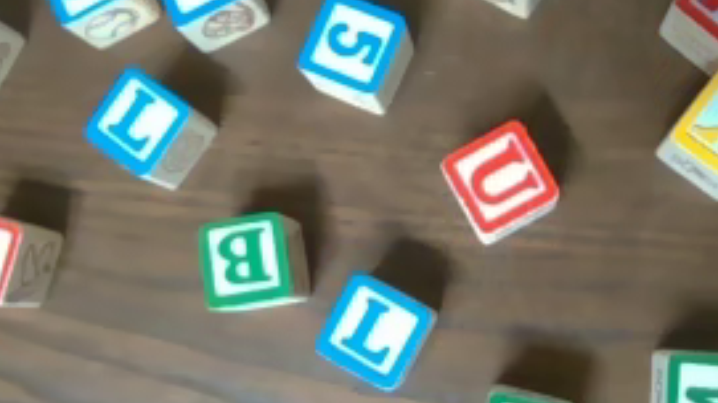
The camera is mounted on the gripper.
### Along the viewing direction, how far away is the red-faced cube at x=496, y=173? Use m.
About 0.288 metres

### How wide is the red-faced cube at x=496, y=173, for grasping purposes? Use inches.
About 1.2 inches

